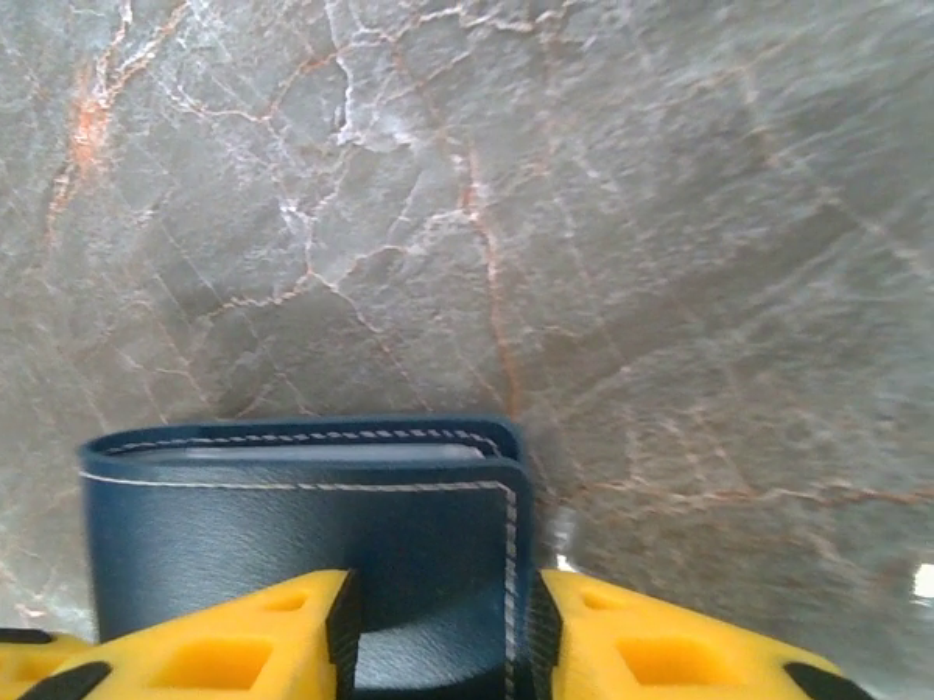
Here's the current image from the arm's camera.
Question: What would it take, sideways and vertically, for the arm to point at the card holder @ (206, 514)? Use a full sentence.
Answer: In the plane normal to the approach direction, the tool must move to align with the card holder @ (206, 514) by 3.8 centimeters left and 1.0 centimeters up.

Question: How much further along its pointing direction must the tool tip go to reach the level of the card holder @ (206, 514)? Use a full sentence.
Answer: For the fingertips to be even with the card holder @ (206, 514), the arm must advance 0.7 centimeters.

